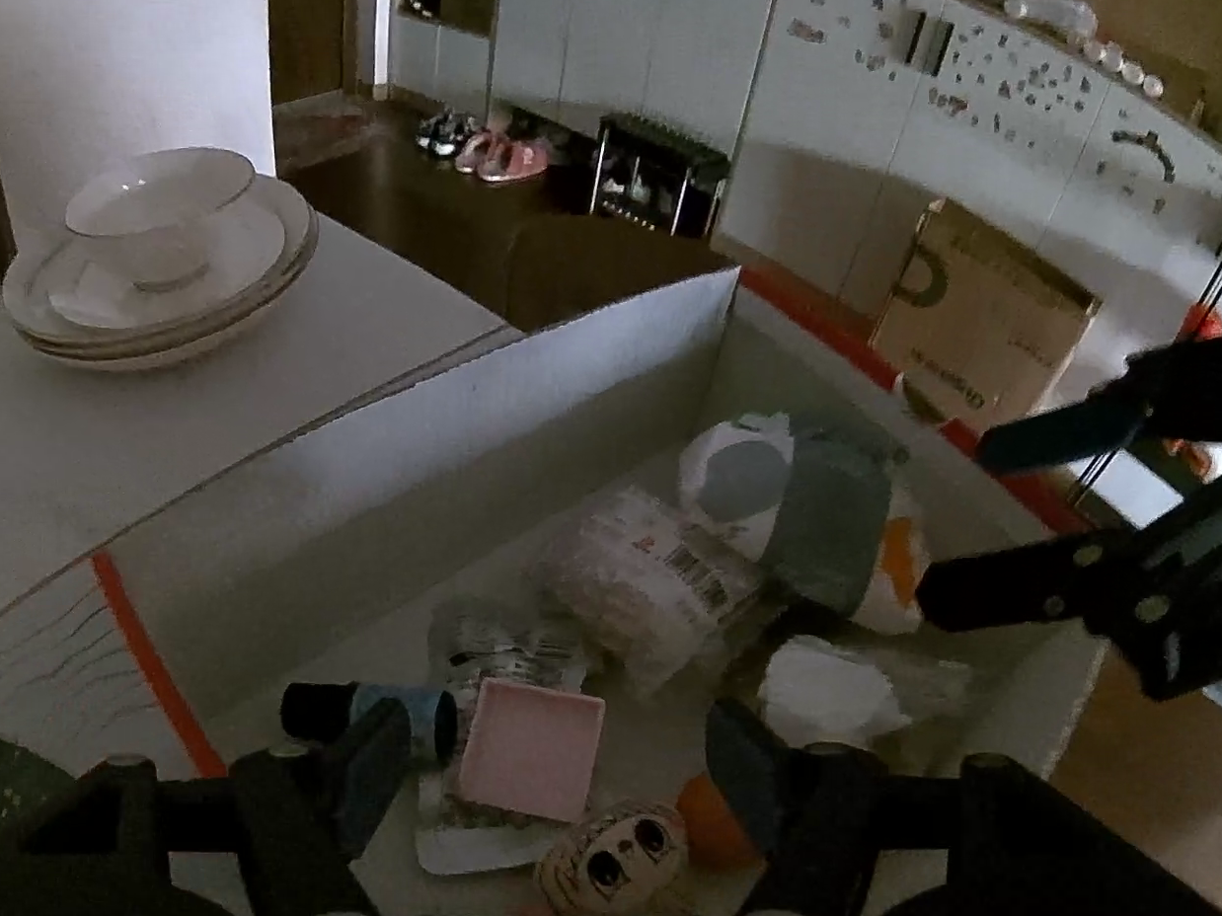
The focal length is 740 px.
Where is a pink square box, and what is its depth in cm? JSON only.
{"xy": [531, 749], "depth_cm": 24.0}
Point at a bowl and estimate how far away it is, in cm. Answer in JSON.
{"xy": [142, 214], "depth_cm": 33.2}
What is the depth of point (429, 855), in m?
0.229
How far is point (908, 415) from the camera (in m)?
0.278
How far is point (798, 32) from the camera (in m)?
1.416
